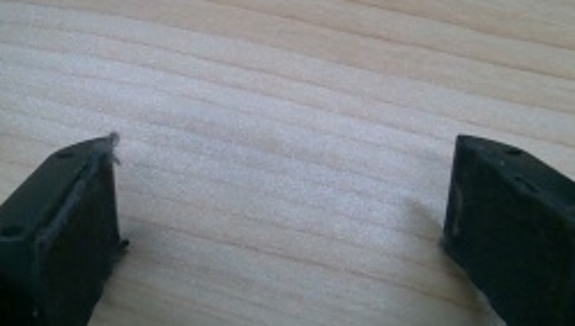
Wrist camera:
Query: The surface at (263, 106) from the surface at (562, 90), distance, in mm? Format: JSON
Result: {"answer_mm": 90}
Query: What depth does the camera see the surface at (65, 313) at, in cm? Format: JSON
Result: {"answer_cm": 7.2}
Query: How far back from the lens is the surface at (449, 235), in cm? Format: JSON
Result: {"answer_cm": 10.5}
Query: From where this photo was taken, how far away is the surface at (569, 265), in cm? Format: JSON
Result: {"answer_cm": 7.2}
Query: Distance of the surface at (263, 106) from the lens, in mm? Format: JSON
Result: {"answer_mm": 151}
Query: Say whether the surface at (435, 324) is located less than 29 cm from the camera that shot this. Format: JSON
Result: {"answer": true}
